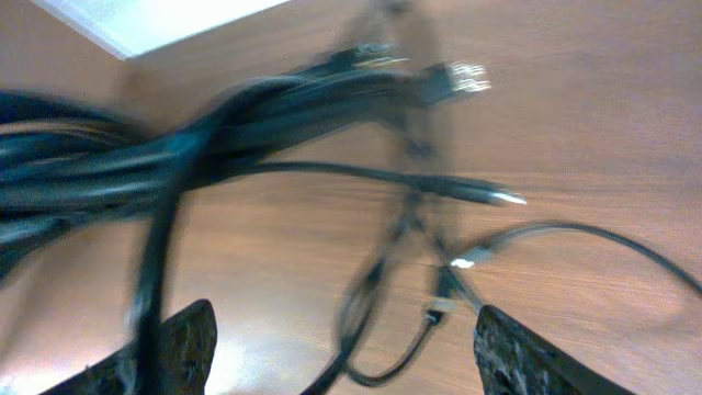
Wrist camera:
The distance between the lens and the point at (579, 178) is 0.328 m.
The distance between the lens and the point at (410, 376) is 0.338 m.
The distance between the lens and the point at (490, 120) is 0.392 m.
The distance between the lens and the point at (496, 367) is 0.083 m.
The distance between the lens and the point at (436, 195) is 0.393 m.
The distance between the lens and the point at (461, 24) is 0.461 m.
